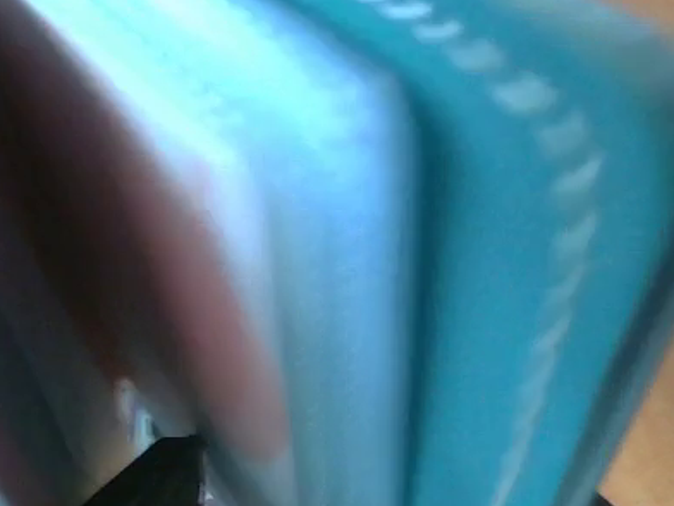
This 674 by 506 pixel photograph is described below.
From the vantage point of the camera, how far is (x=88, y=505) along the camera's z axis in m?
0.07

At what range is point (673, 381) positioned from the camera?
37.9 centimetres

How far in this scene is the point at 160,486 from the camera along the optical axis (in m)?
0.08

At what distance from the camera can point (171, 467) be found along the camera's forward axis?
8.7 cm

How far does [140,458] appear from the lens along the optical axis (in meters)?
0.08
